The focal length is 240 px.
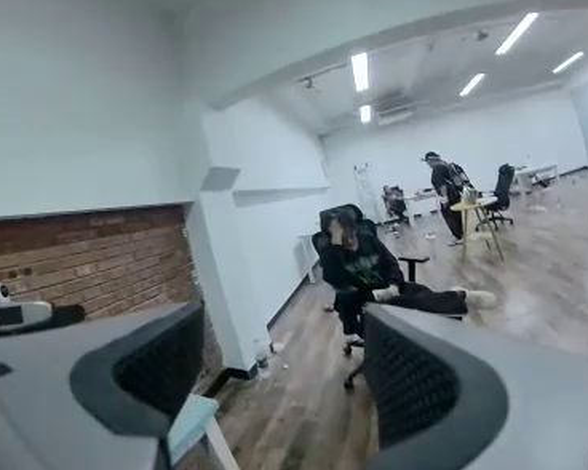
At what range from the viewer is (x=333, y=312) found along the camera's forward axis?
107.32 inches

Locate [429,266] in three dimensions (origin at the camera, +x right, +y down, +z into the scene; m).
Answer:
(1.914, 0.491, 3.261)

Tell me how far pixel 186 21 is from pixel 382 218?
5309 mm

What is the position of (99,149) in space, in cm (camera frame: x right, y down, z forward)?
(-101.3, -40.5, 97.8)

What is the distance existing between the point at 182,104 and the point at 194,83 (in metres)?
0.234

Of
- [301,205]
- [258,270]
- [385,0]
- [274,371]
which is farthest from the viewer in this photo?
[301,205]

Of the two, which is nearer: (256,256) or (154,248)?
(154,248)

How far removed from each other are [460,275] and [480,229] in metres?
1.812

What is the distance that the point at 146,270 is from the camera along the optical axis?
4.434ft

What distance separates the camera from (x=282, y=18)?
49.42 inches

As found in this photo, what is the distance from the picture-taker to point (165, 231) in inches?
60.28

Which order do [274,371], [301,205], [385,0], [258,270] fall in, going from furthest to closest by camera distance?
[301,205]
[258,270]
[274,371]
[385,0]

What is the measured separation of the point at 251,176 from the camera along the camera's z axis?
2.575 m

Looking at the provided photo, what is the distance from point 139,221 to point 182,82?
3.930ft

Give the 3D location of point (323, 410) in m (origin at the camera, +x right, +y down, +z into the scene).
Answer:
(0.192, 1.113, 1.411)

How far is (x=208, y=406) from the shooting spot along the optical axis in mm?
624

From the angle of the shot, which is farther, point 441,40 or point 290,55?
point 441,40

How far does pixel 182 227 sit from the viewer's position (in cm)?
169.4

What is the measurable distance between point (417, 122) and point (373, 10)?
4.508m

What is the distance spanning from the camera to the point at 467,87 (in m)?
4.086

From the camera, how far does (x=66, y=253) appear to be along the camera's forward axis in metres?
0.897

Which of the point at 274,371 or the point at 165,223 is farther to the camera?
the point at 274,371

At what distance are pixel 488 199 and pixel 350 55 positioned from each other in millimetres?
2661
